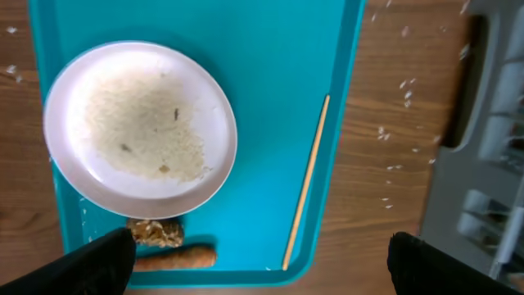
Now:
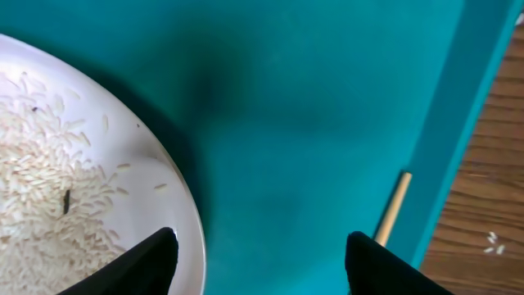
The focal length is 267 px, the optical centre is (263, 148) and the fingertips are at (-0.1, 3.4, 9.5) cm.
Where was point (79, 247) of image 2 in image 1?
[181, 135]
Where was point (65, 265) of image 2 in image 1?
[176, 143]
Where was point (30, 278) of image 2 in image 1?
[163, 148]
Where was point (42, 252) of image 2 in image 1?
[167, 136]
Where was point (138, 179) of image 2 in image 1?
[204, 104]
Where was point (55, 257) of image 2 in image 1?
[172, 139]
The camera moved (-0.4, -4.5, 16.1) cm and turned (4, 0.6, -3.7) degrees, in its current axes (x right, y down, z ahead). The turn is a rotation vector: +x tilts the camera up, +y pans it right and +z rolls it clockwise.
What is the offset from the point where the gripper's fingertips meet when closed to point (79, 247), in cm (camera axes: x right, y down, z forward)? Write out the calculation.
Match in image 1: (181, 135)
Lens distortion: small
With the camera's turn undone = (181, 135) rotated by (-4, -0.6, 3.7) degrees = (178, 148)
Parallax in x = 178 - 79 = 99 px
Pixels from centre = 178 - 263 = -85 px
Depth = (focal length × move right - pixels from centre × move ahead) / parallax = (267 × (-0.4) - (-85) × 16.1) / 99 = (-106.8 - (-1368.5)) / 99 = 1261.7 / 99 = 12.7 cm
Right of the camera ≈ -8.9 cm
Down from the camera ≈ 4.8 cm
From the fingertips = (right, down, depth) - fingertips = (-8.9, 4.8, 12.7) - (-0.1, 3.4, 9.5) = (-8.8, 1.4, 3.2) cm
Would closing now pinch that exact spot? no
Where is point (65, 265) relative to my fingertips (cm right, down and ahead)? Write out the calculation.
Match in image 1: (176, 143)
Lens distortion: small
With the camera's turn undone = (176, 143) rotated by (-4, -0.6, 3.7) degrees = (173, 156)
Parallax in y = 156 - 265 = -109 px
Pixels from centre = 156 - 148 = 8 px
Depth = (focal length × move down - pixels from centre × move ahead) / parallax = (267 × (-4.5) - 8 × 16.1) / (-109) = (-1201.5 - 128.8) / (-109) = -1330.3 / (-109) = 12.2 cm
Right of the camera ≈ -9.2 cm
Down from the camera ≈ 5.5 cm
From the fingertips = (right, down, depth) - fingertips = (-9.2, 5.5, 12.2) - (-0.1, 3.4, 9.5) = (-9.1, 2.1, 2.7) cm
Would closing now pinch that exact spot? no
